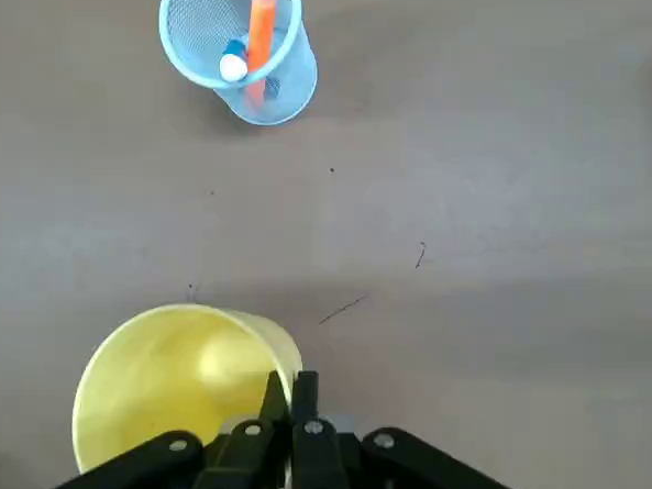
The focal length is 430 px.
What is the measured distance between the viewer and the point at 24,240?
1.271 feet

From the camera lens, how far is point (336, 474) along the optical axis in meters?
0.084

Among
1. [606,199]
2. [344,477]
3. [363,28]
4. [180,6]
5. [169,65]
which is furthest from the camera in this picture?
[169,65]

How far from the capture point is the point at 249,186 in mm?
355

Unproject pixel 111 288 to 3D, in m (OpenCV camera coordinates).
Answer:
(-0.191, 0.039, 0.375)

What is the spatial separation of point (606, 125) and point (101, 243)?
16.60 inches

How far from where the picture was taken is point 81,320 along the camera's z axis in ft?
1.246

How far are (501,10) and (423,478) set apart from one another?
34.7 cm

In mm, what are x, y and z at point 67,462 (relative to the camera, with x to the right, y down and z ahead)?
(-236, 199, 384)

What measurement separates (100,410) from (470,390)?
0.876 ft

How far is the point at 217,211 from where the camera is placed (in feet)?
1.180

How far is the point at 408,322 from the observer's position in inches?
13.29

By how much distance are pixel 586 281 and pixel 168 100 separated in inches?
14.46

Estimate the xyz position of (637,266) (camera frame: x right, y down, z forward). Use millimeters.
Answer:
(228, 16, 312)

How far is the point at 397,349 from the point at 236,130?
22.4 cm

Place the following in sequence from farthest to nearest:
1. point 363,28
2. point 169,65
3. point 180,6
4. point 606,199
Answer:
1. point 169,65
2. point 363,28
3. point 606,199
4. point 180,6

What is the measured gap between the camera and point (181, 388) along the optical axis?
19.2cm

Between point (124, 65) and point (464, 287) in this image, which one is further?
point (124, 65)

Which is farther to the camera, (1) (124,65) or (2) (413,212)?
(1) (124,65)

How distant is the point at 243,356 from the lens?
0.205 metres

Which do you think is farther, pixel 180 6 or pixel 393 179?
pixel 393 179

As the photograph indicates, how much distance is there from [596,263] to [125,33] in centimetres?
43.2

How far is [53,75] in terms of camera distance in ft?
1.251
